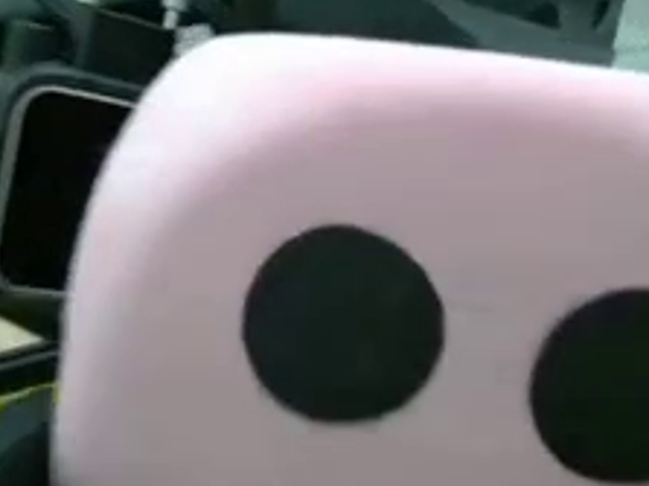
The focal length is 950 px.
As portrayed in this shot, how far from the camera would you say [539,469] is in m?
0.082

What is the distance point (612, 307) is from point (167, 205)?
0.128ft

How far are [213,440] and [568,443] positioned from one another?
0.031 metres

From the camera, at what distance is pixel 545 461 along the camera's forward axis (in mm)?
81

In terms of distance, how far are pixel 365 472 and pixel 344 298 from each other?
16 millimetres

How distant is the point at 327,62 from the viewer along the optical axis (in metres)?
0.082

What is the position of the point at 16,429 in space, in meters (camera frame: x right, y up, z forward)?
(-0.030, -0.018, 0.092)

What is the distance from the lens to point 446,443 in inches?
3.23

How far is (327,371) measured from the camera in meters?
0.082

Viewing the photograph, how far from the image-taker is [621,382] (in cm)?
8.0

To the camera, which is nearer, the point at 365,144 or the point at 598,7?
the point at 365,144

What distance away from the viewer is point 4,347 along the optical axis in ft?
2.111

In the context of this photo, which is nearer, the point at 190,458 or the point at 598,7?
the point at 190,458

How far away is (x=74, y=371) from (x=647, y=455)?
0.169 feet

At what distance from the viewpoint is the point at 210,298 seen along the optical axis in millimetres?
82

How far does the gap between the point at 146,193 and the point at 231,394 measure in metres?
0.019

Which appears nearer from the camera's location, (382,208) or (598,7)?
(382,208)

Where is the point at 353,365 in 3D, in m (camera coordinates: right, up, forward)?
(0.003, -0.011, 0.082)

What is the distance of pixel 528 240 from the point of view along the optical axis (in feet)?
0.261

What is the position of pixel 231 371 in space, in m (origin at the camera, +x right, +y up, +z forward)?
(-0.008, -0.011, 0.083)
